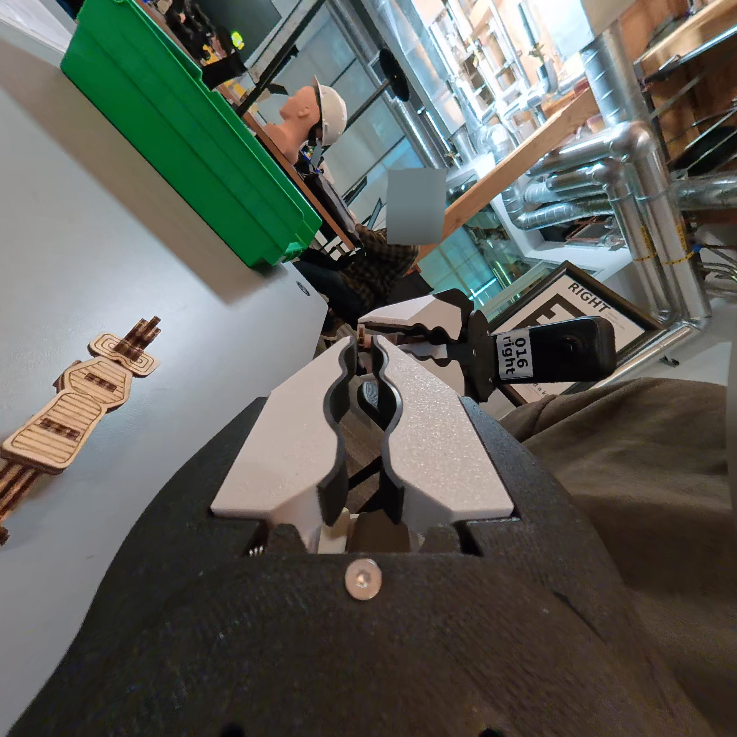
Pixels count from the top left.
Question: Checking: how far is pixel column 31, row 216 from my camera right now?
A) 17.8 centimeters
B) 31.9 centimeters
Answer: A)

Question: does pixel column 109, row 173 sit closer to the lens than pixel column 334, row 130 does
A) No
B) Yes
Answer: B)

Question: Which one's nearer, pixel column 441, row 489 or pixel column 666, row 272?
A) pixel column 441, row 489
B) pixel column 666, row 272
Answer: A)

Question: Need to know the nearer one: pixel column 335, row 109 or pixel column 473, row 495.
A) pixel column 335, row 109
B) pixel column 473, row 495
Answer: B)

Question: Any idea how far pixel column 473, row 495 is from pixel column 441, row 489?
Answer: 0.7 centimeters

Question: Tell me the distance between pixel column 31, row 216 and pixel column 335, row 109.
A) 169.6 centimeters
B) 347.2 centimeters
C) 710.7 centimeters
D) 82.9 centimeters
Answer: A)

